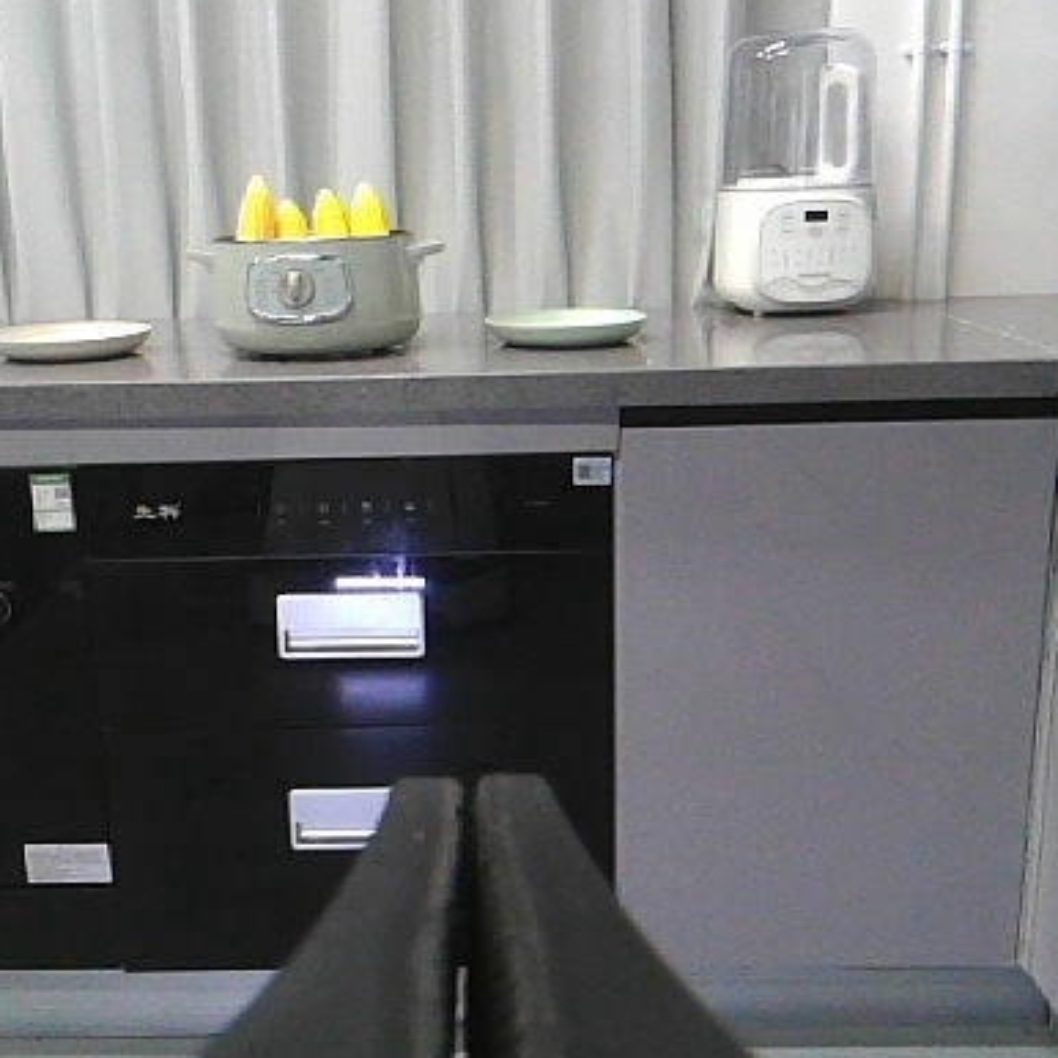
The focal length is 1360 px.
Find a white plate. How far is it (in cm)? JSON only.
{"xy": [47, 341], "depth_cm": 159.1}
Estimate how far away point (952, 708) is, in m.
1.53
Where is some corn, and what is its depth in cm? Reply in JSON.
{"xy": [371, 223], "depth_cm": 164.9}
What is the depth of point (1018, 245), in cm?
199.6
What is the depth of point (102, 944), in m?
1.65
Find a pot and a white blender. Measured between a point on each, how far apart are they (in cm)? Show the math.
Pot: pixel (286, 294), depth ≈ 150.7 cm
White blender: pixel (796, 149), depth ≈ 186.0 cm
Offset across the image ≈ 69.5 cm
Depth offset = 186.0 − 150.7 = 35.3 cm
Straight-line distance = √(offset across the image² + depth offset²) = √(69.5² + 35.3²) = 78.0 cm
